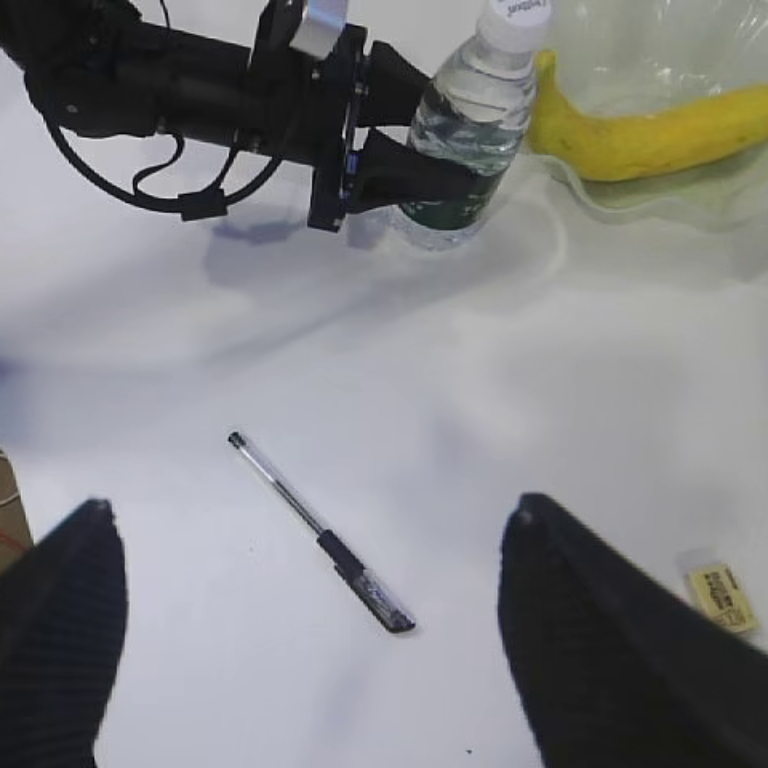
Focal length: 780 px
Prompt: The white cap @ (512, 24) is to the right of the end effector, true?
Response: Yes.

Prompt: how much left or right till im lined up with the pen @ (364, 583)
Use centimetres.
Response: Right by 3.4 cm.

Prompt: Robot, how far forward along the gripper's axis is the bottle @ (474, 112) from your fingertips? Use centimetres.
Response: 31.9 cm.

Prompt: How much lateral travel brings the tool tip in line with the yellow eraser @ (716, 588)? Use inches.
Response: Right by 8.3 in.

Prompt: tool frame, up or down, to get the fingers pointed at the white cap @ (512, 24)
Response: Up.

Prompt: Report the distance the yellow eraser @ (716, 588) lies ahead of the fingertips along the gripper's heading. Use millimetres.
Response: 210 mm.

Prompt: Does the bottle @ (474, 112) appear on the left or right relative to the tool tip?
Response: Right.

